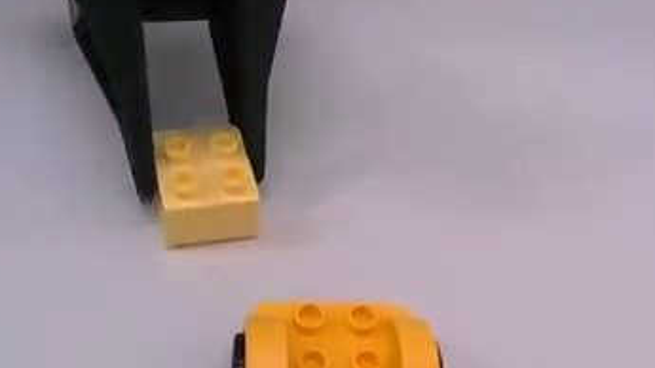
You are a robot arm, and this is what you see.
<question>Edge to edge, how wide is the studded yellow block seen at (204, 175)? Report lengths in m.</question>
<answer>My estimate is 0.032m.</answer>
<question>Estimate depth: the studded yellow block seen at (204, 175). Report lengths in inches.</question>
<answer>It's about 9.8in away.</answer>
